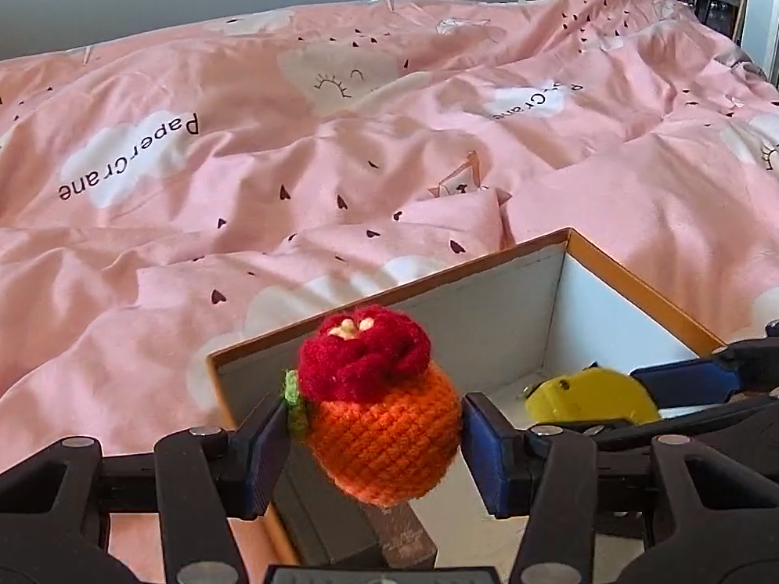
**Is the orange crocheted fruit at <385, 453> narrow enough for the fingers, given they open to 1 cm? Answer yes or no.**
No.

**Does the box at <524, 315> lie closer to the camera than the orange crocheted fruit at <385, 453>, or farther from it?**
Farther.

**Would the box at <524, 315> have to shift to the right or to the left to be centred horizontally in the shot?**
Left.

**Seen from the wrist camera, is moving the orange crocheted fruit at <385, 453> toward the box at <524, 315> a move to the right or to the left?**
Right.

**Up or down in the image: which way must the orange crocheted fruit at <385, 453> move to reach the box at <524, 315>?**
Up.

